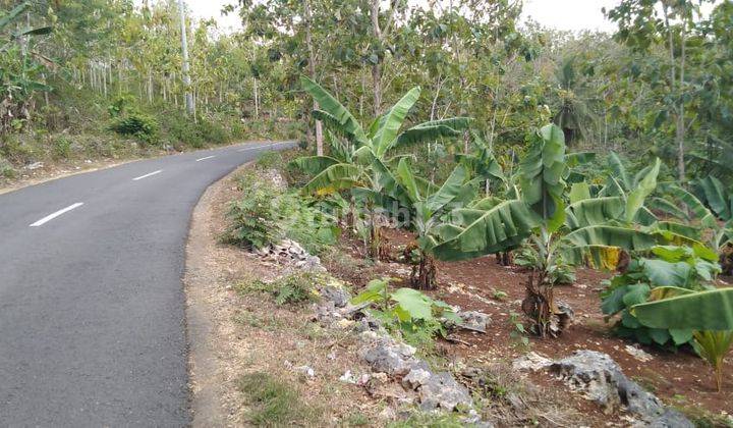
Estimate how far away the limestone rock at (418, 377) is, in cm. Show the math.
Opposite edges: (402, 378), (430, 378)
Actual size ≈ 24.0 cm
Size in the image = 430 − 402 = 28 px
Focal length ≈ 530 px
Distance from the camera = focal length × actual size / size in the image = 530 × 24.0 / 28 = 454.3 cm
